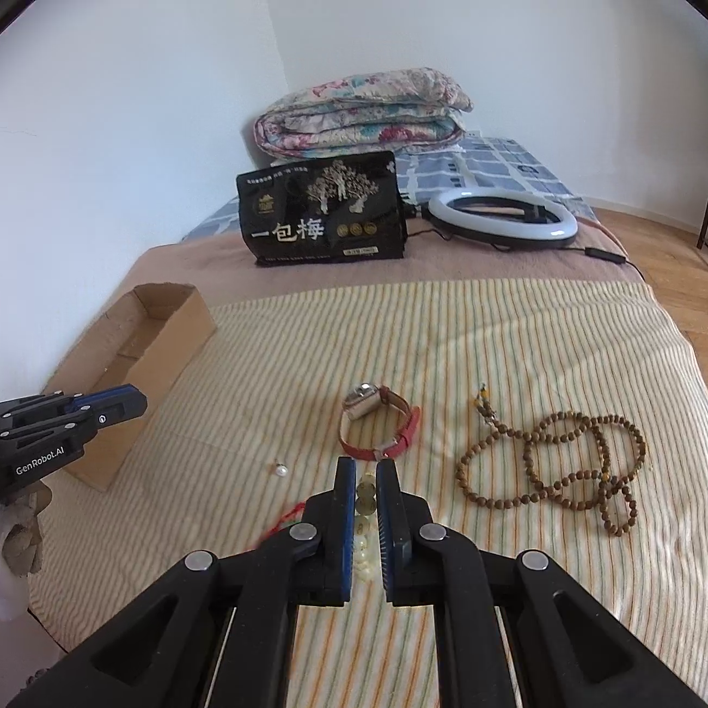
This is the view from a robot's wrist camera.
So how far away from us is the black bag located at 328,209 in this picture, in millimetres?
411 mm

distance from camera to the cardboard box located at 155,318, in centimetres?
43.3 cm

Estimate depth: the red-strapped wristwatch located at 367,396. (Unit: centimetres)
26.0 cm

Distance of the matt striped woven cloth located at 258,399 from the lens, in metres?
0.301 m

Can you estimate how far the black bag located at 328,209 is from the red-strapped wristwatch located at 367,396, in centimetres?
28.9 cm

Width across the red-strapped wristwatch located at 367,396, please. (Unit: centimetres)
5.9 cm

